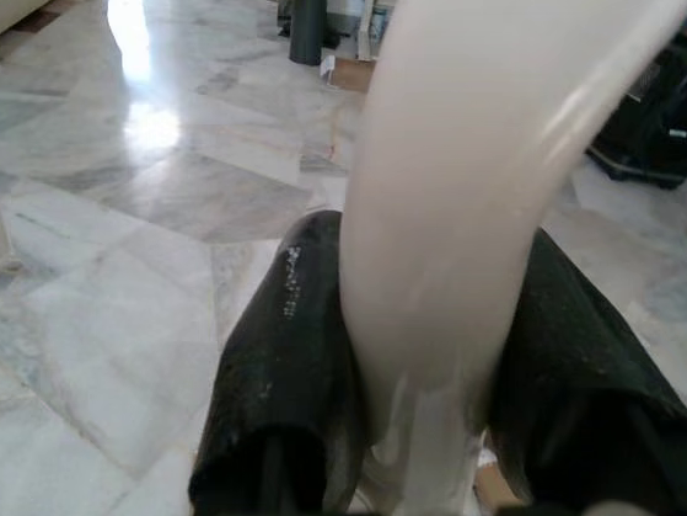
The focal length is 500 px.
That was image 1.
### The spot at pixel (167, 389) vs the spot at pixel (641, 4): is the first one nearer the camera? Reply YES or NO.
NO

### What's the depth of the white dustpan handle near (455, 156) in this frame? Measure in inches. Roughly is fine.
4 inches

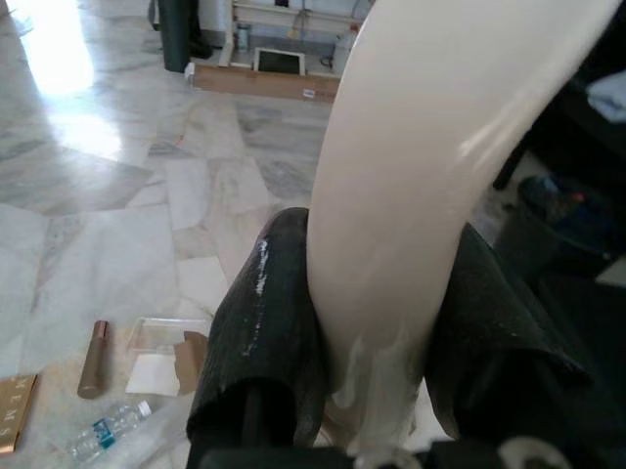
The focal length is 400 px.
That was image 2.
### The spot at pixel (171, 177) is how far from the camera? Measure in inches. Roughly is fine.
49 inches

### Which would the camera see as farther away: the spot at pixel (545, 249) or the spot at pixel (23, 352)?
the spot at pixel (545, 249)

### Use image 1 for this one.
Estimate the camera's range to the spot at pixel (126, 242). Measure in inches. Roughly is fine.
43 inches

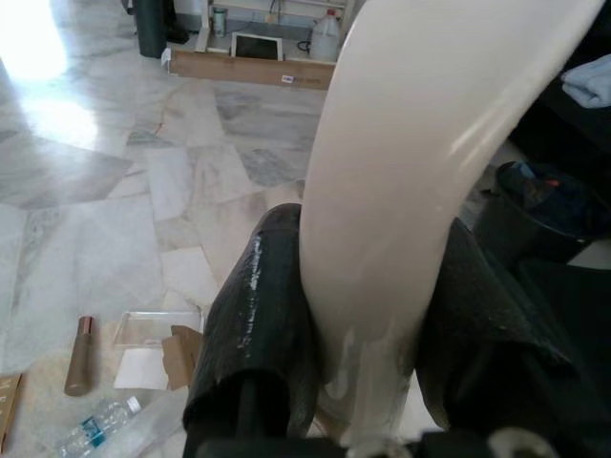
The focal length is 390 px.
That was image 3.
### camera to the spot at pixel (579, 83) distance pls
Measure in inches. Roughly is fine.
43 inches

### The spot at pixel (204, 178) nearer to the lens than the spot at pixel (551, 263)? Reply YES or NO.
NO

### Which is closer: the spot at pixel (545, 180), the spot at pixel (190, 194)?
the spot at pixel (545, 180)

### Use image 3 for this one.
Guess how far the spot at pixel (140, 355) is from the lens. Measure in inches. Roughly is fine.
30 inches

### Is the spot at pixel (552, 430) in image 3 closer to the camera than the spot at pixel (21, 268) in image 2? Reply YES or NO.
YES

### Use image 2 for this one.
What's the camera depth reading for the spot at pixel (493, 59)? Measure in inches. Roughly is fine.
3 inches

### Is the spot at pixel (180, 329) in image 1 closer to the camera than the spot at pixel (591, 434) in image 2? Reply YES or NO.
NO

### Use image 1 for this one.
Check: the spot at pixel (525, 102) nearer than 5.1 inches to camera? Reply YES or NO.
YES

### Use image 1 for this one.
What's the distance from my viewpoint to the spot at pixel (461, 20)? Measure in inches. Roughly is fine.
3 inches

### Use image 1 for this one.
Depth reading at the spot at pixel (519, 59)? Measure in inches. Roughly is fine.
3 inches

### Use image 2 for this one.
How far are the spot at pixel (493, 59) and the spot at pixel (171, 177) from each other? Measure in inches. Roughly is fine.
49 inches

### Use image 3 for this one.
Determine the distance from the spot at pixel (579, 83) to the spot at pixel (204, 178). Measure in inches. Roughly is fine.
44 inches

